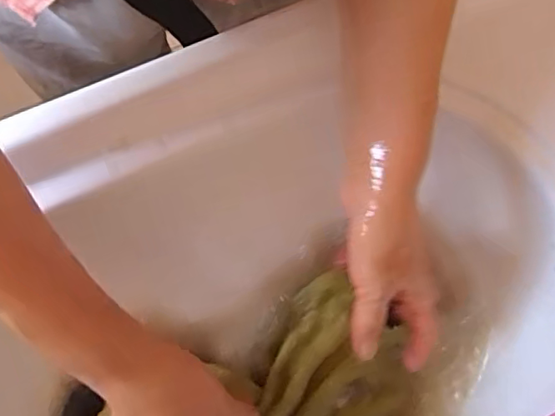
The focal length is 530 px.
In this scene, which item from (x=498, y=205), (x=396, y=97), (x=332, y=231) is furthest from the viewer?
(x=332, y=231)

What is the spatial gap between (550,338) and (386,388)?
14.0 centimetres

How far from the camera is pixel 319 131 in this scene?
0.44m

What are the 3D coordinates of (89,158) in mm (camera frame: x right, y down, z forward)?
(-124, -33, 379)

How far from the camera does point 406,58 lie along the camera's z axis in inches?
11.81

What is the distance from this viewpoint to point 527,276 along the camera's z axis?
1.293ft

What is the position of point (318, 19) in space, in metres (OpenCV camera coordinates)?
(0.028, -0.129, 0.366)

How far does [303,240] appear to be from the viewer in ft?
1.53

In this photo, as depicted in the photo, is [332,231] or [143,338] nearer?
[143,338]

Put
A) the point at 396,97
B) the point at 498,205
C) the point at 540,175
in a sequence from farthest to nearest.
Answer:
the point at 498,205, the point at 540,175, the point at 396,97

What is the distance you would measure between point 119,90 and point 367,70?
16.7 centimetres

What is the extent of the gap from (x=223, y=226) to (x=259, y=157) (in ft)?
0.21

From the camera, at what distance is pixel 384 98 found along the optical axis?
12.39 inches

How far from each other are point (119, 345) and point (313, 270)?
0.631ft

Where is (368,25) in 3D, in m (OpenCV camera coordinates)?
(0.053, -0.106, 0.308)

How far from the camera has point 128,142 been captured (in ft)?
1.27

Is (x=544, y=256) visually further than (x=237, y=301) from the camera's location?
No

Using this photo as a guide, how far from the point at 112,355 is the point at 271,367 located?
17.4 centimetres

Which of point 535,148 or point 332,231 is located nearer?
point 535,148

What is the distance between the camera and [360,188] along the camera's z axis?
1.095 ft

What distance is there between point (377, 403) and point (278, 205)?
187 mm

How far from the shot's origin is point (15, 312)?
0.985 ft

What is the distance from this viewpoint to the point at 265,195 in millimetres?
454
